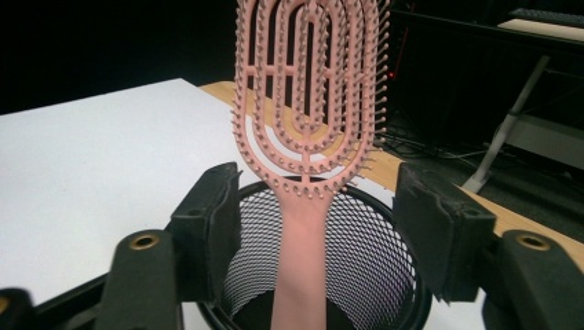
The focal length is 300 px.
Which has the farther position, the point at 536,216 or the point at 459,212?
the point at 536,216

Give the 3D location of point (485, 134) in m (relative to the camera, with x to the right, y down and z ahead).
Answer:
(0.990, -0.157, 1.517)

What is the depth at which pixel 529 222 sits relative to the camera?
310 mm

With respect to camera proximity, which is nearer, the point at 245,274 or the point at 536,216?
the point at 245,274

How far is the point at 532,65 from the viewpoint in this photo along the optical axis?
1.215m

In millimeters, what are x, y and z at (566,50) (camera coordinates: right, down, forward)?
(645, -269, 699)

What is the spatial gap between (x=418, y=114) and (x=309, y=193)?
1.702m

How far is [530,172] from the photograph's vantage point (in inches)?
62.64

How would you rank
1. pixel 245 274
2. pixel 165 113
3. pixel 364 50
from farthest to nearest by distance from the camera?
pixel 165 113 → pixel 245 274 → pixel 364 50

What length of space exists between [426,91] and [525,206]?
2.335ft

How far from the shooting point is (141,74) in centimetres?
99.1

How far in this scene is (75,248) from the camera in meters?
0.221

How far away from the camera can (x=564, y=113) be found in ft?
3.989

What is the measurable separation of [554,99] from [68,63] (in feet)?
5.659

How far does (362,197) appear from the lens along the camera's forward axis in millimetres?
140

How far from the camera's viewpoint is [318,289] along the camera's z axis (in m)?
0.132

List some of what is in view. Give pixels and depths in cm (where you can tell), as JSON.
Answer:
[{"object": "black wire-mesh cup", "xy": [345, 261]}, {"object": "hairbrush", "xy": [307, 129], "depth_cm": 14.3}]

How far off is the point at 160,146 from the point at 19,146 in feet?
0.467
